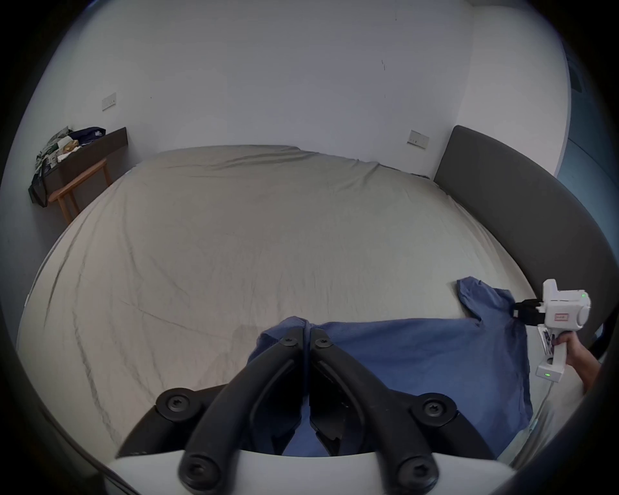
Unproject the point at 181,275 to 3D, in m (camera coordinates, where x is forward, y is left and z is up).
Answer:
(0.282, 0.235, -0.049)

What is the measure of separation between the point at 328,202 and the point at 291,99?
0.730 m

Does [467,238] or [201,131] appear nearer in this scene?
[467,238]

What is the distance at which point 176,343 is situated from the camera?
198 millimetres

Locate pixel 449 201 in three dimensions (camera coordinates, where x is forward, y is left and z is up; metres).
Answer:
(0.879, -0.847, 0.284)

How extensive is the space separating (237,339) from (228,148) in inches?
39.11

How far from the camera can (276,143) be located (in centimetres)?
95.2

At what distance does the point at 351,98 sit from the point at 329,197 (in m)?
0.736

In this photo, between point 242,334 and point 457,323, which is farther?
point 457,323

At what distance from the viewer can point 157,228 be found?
35.2 centimetres

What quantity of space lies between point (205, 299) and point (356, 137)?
1.131m

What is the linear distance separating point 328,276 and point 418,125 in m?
1.237

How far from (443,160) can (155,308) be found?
1.646 m

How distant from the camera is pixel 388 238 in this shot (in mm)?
468

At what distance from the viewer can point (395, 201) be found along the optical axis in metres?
0.659

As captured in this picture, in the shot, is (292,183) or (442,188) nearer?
(292,183)

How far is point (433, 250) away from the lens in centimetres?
46.6

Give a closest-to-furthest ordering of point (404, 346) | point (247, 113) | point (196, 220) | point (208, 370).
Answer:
point (208, 370) < point (404, 346) < point (196, 220) < point (247, 113)

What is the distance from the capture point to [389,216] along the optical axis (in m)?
0.560

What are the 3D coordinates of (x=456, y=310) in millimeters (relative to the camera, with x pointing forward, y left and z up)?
(317, -335, -141)

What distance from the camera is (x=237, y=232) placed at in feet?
1.274

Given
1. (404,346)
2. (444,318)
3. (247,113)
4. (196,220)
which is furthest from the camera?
(247,113)

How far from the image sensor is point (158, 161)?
68.6 cm
